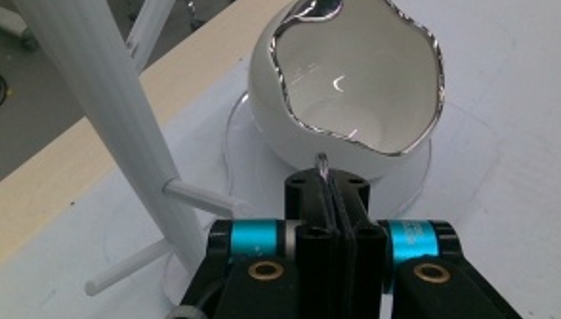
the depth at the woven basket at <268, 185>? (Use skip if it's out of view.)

skip

Please give distance of the bowl at <355, 79> from the surface at <306, 39>. (Use skip if it's out of view.)

About 5.9cm

